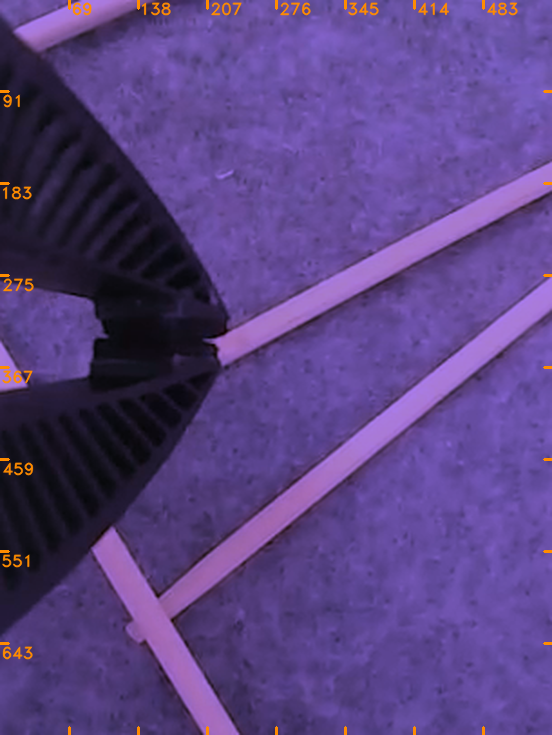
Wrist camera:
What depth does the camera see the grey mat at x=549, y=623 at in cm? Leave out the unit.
16.4

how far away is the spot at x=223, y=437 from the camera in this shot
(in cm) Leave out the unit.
16.6

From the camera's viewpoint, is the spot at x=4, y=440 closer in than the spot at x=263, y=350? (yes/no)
yes

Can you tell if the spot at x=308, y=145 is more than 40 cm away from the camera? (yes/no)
no

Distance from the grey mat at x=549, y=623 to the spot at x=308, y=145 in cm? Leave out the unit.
11.2

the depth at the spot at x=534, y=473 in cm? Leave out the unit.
16.8

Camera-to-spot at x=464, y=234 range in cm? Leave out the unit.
17.1

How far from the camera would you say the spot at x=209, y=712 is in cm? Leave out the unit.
15.6

